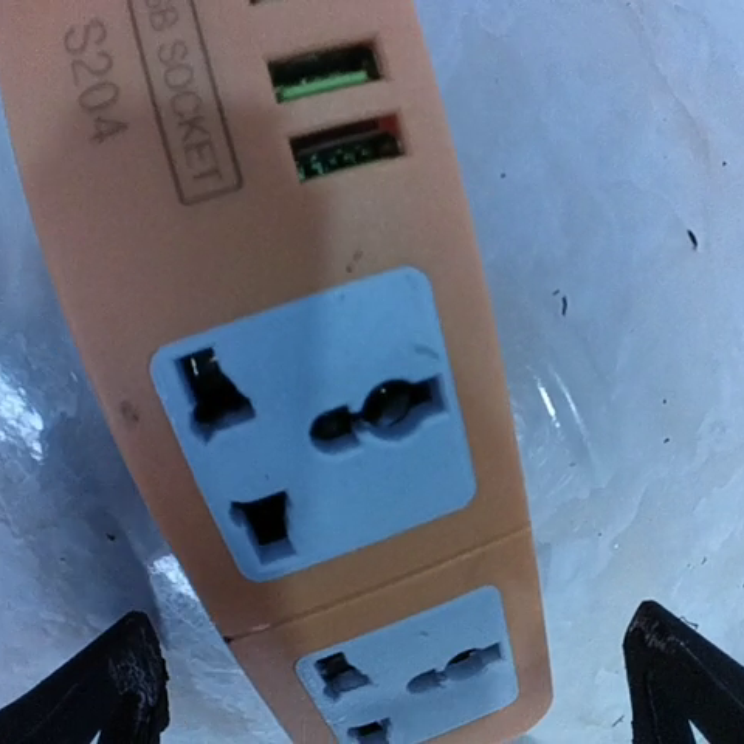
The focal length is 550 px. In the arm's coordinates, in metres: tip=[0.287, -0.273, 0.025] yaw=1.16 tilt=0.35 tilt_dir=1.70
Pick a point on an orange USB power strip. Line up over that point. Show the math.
Orange USB power strip: at (239, 169)
Where the gripper would land: (391, 643)
Error right in the picture ≈ -0.020 m
Error up in the picture ≈ 0.081 m
Picture right, in the arm's axes = (cos(yaw), sin(yaw)) = (cos(1.16), sin(1.16)) = (0.399, 0.917)
Picture up, in the arm's axes = (-sin(yaw), cos(yaw)) = (-0.917, 0.399)
Move = error right × picture right + error up × picture up = -0.020 × (0.399, 0.917) + 0.081 × (-0.917, 0.399) = (-0.082, 0.014) m
New position = tip + move = (0.287, -0.273) + (-0.082, 0.014) = (0.205, -0.259) m
Length of the move = √((-0.082)² + 0.014²) = 0.083 m
Lined up before the move (within 0.02 m)? 0.083 ≥ 0.02, so no
